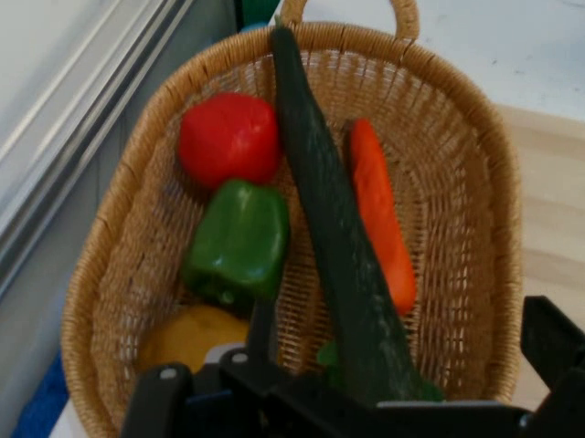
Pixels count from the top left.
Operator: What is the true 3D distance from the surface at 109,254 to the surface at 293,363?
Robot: about 14.0 centimeters
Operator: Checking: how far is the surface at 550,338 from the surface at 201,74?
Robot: about 32.4 centimeters
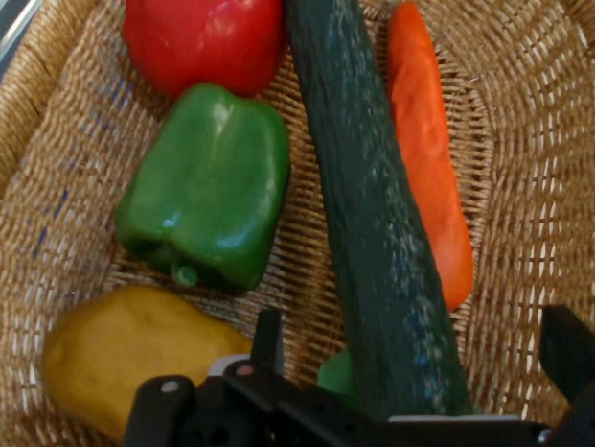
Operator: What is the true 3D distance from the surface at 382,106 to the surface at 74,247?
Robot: about 15.3 centimeters
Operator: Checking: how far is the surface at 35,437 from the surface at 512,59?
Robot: about 28.5 centimeters
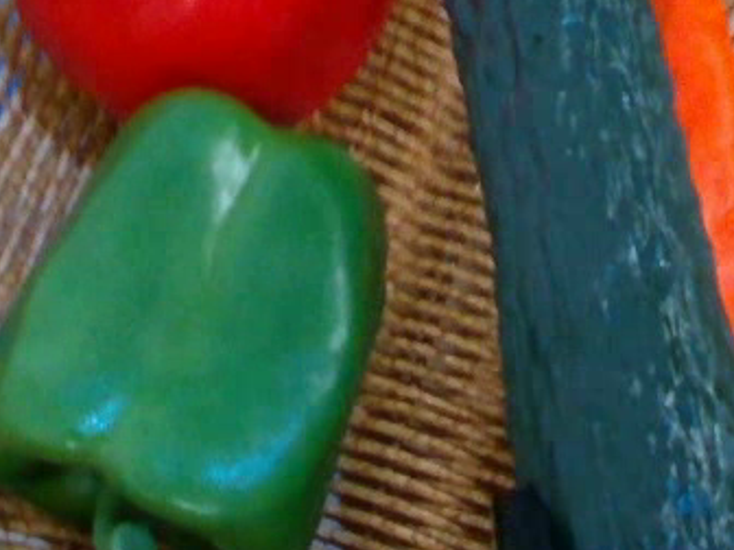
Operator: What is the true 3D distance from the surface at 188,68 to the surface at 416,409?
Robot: about 8.6 centimeters
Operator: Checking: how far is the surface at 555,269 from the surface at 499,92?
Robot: about 2.9 centimeters
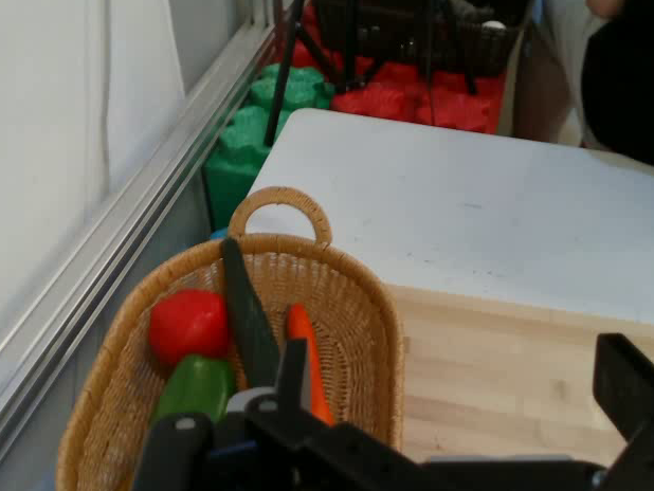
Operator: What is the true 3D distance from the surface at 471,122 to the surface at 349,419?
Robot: about 82.9 centimeters
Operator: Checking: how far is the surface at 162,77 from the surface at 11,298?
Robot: about 40.3 centimeters
